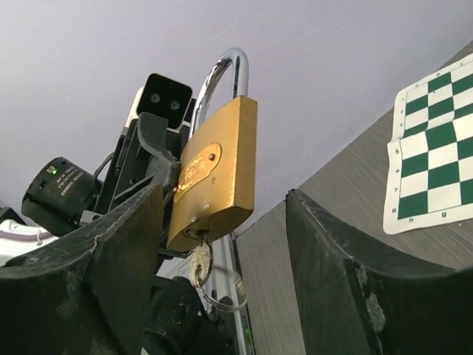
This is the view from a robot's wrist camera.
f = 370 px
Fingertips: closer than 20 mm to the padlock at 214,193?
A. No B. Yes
B.
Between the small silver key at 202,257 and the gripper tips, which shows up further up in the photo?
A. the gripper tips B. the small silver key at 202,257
A.
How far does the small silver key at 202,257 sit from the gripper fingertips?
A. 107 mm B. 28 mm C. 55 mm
B.
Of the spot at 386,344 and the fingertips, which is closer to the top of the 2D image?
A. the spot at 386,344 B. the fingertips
B.
